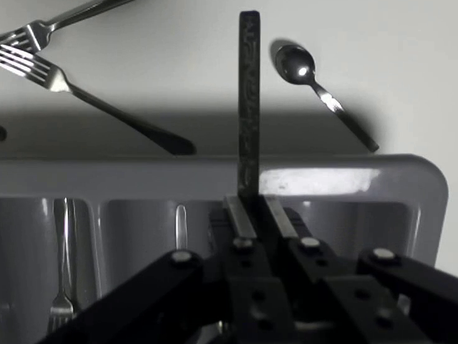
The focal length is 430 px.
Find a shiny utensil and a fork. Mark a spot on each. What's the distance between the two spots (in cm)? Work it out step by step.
Shiny utensil: pixel (28, 37), depth ≈ 39.8 cm
Fork: pixel (17, 61), depth ≈ 40.6 cm
Offset across the image ≈ 2.4 cm
Depth offset = 40.6 - 39.8 = 0.8 cm
Distance = √(offset across the image² + depth offset²) = √(2.4² + 0.8²) = 2.5 cm
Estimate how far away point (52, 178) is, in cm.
33.8
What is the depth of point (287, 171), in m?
0.314
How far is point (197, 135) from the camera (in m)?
0.416
